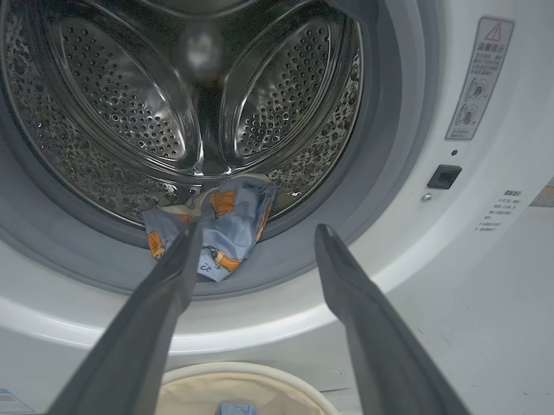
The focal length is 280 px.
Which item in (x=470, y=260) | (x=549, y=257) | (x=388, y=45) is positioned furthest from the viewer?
(x=549, y=257)

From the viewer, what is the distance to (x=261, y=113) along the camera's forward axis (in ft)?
1.820

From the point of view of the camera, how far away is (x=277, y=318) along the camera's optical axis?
346 mm

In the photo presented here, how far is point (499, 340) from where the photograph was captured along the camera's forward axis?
683mm

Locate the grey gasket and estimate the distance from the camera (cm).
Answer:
(395,143), 20.5 cm

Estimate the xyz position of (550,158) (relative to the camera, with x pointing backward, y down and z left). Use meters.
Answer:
(-0.222, -0.039, -0.217)

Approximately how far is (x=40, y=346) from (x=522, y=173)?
1.558 feet

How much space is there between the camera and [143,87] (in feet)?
1.599

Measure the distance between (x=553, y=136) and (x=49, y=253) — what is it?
40.4 centimetres

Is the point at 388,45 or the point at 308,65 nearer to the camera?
the point at 388,45

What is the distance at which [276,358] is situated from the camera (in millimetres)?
382

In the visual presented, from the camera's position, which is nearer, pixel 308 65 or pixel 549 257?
pixel 308 65

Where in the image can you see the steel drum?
(130, 114)

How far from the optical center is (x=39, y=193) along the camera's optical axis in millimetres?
229

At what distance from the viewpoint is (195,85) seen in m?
0.497

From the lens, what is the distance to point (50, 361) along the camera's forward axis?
303mm

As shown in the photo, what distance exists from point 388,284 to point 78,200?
1.085 ft

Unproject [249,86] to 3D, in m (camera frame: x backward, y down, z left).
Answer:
(-0.511, -0.220, 0.051)

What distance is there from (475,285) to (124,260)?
2.930 ft
